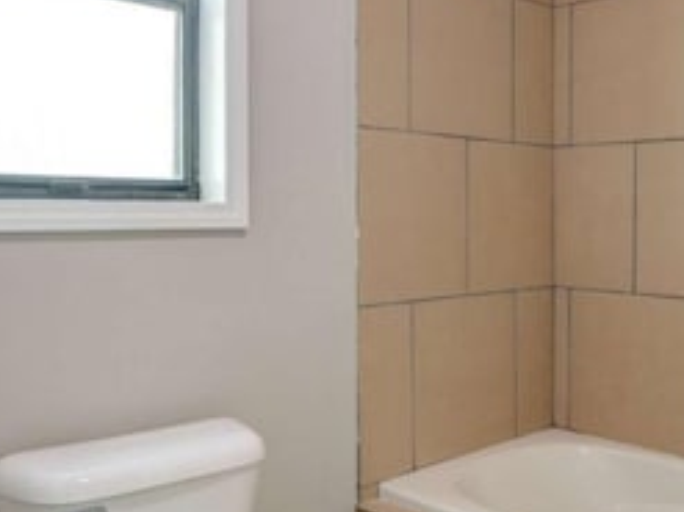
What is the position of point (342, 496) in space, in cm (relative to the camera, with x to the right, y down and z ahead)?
(1, 62, 206)

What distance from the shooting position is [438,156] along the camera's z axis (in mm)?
2225

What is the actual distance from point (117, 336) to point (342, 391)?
2.11 feet

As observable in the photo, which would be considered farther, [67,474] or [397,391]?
[397,391]

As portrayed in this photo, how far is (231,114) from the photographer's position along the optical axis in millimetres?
1779

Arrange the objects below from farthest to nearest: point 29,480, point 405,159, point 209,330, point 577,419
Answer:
1. point 577,419
2. point 405,159
3. point 209,330
4. point 29,480

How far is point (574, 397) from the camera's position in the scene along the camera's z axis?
2.57m

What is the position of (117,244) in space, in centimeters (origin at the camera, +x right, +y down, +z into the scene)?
(-46, -3, 164)

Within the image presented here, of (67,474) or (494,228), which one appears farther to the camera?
(494,228)

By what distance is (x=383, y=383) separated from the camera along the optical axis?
2132 millimetres

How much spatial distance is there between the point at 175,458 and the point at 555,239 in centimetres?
158

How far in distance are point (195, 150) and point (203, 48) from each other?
24 centimetres

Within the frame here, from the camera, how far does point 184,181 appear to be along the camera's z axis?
1826mm

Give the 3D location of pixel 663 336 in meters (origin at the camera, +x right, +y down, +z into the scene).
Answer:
(0.98, 0.24, 2.31)

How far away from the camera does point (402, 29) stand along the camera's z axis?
6.92ft

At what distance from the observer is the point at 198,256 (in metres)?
1.76

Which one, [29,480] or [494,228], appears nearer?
[29,480]

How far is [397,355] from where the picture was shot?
7.07ft

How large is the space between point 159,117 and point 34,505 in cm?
87

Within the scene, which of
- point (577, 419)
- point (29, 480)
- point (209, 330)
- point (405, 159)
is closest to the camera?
point (29, 480)

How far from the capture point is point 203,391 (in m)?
1.78

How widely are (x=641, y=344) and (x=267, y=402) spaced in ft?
3.96

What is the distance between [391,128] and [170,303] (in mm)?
783
